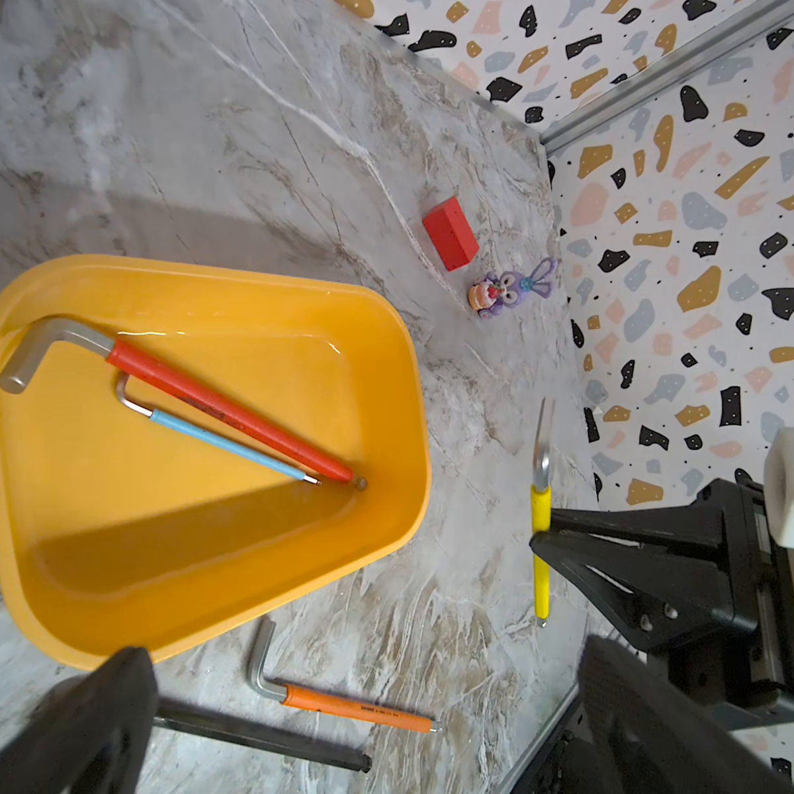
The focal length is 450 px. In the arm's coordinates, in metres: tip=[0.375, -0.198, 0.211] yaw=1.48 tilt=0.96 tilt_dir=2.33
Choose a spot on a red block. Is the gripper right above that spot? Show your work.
Red block: at (450, 232)
Going straight down, the gripper lands at: (115, 575)
Gap right in the picture ≈ 0.260 m
Gap up in the picture ≈ 0.279 m
Picture right, in the arm's axes = (cos(yaw), sin(yaw)) = (cos(1.48), sin(1.48)) = (0.091, 0.996)
Picture up, in the arm's axes = (-sin(yaw), cos(yaw)) = (-0.996, 0.091)
Move = gap right × picture right + gap up × picture up = 0.260 × (0.091, 0.996) + 0.279 × (-0.996, 0.091) = (-0.254, 0.284) m
Goal = tip + move = (0.375, -0.198) + (-0.254, 0.284) = (0.121, 0.086) m
Distance to move = √((-0.254)² + 0.284²) = 0.381 m
Lined up (within 0.02 m)? 0.381 ≥ 0.02, so no
